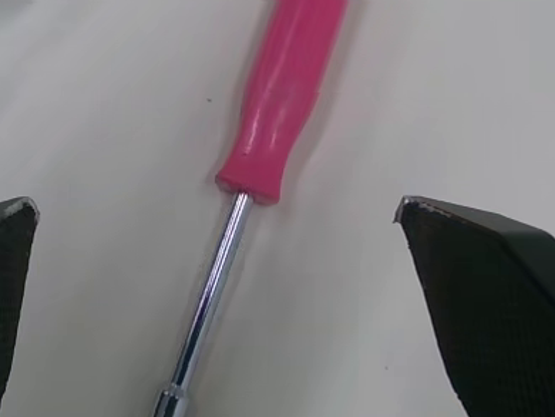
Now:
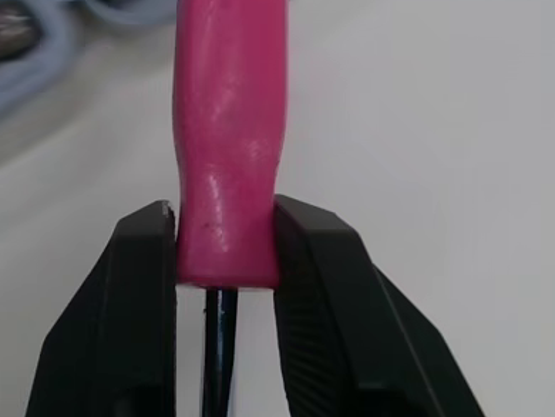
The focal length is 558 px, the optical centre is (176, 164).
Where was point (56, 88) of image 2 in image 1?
out of view
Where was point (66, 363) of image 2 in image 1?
on the gripper
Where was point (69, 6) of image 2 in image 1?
out of view
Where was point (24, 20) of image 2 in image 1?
out of view
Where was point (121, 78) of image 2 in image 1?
out of view
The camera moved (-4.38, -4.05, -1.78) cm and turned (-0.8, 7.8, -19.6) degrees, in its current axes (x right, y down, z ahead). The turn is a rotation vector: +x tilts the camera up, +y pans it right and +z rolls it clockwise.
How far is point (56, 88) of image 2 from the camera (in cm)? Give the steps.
Same point in image 1: out of view, so can't triangulate
Depth by eye ≈ 17.5 cm
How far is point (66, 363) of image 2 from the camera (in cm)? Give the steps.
Same point in image 1: it moves with the camera, so can't triangulate
Depth by eye ≈ 6.3 cm
